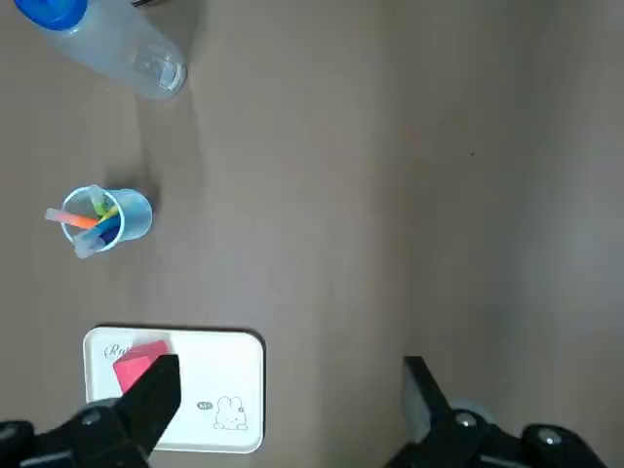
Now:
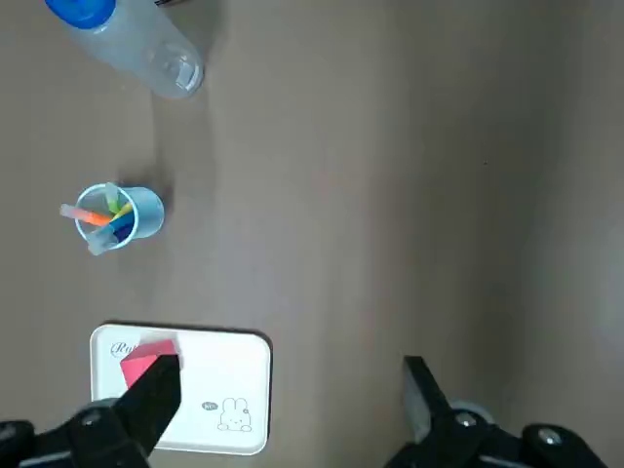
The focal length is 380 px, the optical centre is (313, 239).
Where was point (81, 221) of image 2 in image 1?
[67, 225]
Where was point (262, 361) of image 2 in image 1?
[256, 359]
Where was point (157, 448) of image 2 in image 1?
[156, 448]
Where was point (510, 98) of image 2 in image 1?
[495, 88]
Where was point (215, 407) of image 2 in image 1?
[211, 406]
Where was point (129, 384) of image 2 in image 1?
[125, 385]
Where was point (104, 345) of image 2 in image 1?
[97, 348]
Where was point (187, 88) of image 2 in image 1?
[170, 88]
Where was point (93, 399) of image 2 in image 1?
[88, 400]
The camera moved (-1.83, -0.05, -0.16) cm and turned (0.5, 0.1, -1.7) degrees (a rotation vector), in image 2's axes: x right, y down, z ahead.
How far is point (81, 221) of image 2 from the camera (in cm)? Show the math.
In image 1: (67, 225)
Lens distortion: small
With the camera's turn undone = (67, 225) rotated by (-0.5, -0.1, 1.7) degrees = (67, 221)
Shift in x = 67 - 81 = -14 px
Pixels from centre = 67 - 313 = -246 px
Depth = (focal length × move right - pixels from centre × move ahead) / shift = (380 × (-1.83) - (-246) × (-0.16)) / (-14) = (-695.4 - 39.36) / (-14) = -734.76 / (-14) = 52.5 cm
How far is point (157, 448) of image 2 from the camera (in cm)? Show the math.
In image 1: (156, 448)
Lens distortion: small
With the camera's turn undone = (156, 448) rotated by (-0.5, -0.1, 1.7) degrees = (148, 448)
Shift in x = 148 - 157 = -9 px, too small to triangulate
Depth by eye ≈ 66.9 cm
